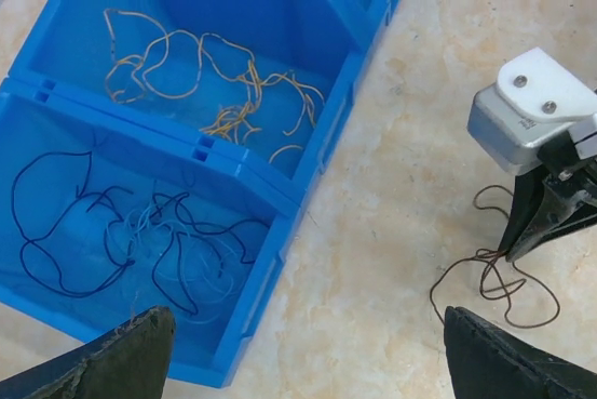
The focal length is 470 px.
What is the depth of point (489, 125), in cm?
22.4
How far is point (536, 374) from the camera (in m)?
0.09
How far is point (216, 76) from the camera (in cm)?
45.0
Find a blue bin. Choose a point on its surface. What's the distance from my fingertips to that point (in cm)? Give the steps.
Where the fingertips would meet: at (306, 320), depth ≈ 14.9 cm
Blue bin: at (97, 222), depth ≈ 43.6 cm
Forward = object depth − fingertip depth = 43.6 − 14.9 = 28.7 cm
Right of the fingertips ≈ -19.6 cm
Down from the fingertips ≈ -5.4 cm
Straight-line distance = √(forward² + right² + down²) = √(28.7² + (-19.6)² + (-5.4)²) = 35.2 cm
